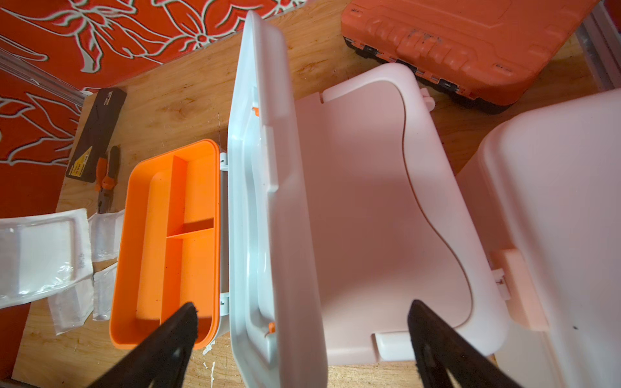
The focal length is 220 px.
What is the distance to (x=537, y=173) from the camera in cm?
13.5

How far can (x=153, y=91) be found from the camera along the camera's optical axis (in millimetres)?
582

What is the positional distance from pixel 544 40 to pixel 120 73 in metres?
0.91

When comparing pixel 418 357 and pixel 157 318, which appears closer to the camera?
pixel 418 357

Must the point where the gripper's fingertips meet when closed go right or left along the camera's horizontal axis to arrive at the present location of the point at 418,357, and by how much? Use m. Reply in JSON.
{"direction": "right", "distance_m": 0.046}

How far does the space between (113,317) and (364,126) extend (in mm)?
353

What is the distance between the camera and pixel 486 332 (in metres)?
0.12

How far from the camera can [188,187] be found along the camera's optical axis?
11.97 inches

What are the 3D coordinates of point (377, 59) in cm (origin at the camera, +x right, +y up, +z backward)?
(12.2, 20.2, -36.0)

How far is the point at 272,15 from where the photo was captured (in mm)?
498

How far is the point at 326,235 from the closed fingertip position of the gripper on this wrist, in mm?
80

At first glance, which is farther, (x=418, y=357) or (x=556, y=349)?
(x=556, y=349)

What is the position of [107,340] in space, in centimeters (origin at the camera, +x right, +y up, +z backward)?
(-38.4, -27.6, -42.5)

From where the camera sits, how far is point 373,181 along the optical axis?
168 mm

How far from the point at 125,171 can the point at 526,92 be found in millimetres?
781

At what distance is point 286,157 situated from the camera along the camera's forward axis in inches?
4.46

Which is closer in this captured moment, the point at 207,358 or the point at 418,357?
the point at 418,357

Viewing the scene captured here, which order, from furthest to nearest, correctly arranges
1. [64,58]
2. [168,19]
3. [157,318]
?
1. [64,58]
2. [168,19]
3. [157,318]

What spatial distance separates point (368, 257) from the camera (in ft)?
0.51

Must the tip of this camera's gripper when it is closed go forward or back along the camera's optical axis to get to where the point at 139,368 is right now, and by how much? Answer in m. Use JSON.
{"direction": "back", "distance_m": 0.031}

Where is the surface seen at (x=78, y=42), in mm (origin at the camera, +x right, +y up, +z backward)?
(-575, 350, -552)

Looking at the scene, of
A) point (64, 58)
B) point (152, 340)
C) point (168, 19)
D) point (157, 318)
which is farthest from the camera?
point (64, 58)

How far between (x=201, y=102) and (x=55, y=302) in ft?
1.73

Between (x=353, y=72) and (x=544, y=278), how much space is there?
13.94 inches

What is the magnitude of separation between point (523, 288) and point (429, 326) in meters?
0.10

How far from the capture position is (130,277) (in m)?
0.29

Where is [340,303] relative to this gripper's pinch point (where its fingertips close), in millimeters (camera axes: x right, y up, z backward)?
(25, -25, -61)
